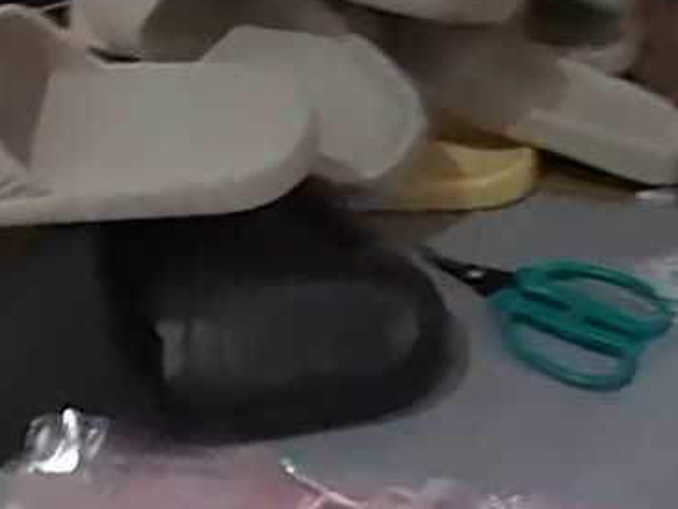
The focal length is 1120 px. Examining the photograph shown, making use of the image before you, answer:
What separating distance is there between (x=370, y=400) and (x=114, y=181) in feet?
0.563

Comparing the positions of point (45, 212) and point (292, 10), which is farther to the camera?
point (292, 10)

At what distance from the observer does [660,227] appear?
28.82 inches

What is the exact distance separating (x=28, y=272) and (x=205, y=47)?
203 mm

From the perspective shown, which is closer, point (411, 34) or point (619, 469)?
point (619, 469)

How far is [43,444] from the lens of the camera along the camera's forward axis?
1.753ft

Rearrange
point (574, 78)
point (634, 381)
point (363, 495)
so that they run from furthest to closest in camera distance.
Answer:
point (574, 78) → point (634, 381) → point (363, 495)

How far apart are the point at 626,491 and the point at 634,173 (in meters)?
0.223

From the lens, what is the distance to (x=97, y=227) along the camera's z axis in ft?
1.754

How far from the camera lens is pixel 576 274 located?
652 mm

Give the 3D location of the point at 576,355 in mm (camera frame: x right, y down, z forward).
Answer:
(126, 53, 612)

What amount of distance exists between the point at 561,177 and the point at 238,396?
27.5 cm

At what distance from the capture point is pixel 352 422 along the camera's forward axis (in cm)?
58.0

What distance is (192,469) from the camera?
526 mm

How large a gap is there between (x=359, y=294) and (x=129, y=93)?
0.158 metres

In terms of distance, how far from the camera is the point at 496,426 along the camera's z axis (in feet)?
1.896

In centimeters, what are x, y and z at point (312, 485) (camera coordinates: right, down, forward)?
(-1.2, 10.6, 52.5)

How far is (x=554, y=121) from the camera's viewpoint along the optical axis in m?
0.701

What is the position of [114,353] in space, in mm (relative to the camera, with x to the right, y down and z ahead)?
(-110, 49, 545)

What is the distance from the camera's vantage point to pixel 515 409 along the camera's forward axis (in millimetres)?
583

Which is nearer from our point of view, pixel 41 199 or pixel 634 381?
pixel 41 199

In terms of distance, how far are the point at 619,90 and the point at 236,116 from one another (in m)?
0.320

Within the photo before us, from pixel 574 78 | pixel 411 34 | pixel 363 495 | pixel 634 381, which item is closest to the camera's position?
pixel 363 495
